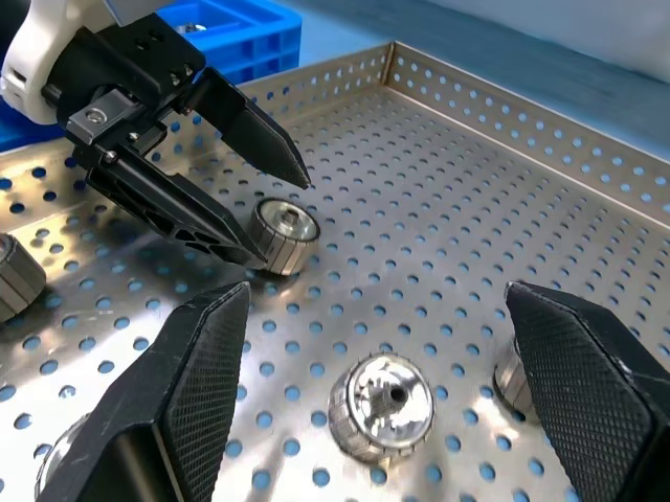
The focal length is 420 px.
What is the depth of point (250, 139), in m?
0.223
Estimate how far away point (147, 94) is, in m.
0.159
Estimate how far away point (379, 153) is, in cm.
31.1
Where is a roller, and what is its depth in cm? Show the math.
Position in the image: (381, 406)
Edge pixels: (335, 439), (425, 382)
Span in pixels = sqrt((425 - 335)^2 + (439 - 382)^2) = 107 px
Physical span: about 4.1 cm
Distance = focal length * physical span / span in pixels = 420 * 4.1 / 107 = 16.1 cm
